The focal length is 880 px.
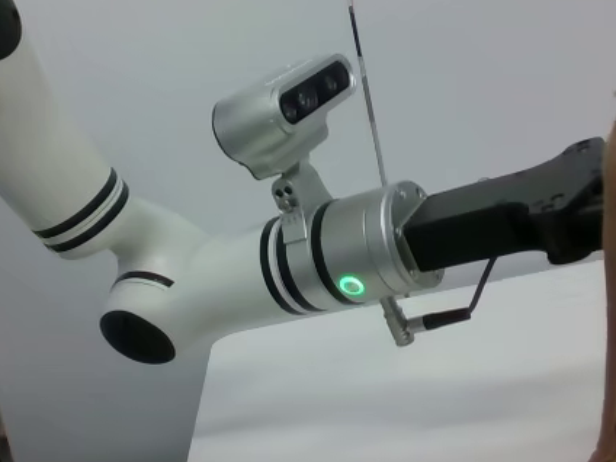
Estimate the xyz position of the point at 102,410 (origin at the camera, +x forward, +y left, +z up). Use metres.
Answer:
(0.867, 0.201, -0.175)

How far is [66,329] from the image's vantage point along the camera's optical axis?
84.6 cm

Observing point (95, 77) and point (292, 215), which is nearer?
point (292, 215)

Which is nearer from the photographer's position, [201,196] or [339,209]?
[339,209]

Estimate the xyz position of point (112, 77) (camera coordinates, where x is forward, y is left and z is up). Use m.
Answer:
(0.796, 0.179, 0.140)

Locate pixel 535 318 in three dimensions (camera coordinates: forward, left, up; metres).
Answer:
(0.709, -0.180, -0.069)

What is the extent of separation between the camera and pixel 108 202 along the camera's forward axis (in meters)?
0.544

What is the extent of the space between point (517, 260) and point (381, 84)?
21.1 centimetres

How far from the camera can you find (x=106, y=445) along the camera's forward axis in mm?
876

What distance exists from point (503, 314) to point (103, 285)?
369mm

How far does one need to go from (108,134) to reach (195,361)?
0.764 ft

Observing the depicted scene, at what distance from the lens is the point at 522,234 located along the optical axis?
442 millimetres

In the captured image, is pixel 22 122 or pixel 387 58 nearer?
pixel 22 122

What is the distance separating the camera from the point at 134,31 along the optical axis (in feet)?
2.575

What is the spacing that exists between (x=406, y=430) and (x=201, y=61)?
1.288 feet

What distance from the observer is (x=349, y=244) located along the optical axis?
487mm

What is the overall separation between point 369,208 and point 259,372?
0.872ft

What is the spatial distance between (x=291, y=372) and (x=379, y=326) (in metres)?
0.102

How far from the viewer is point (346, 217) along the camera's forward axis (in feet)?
1.618

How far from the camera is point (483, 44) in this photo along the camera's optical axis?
784 millimetres

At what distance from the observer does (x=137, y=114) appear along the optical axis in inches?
31.68
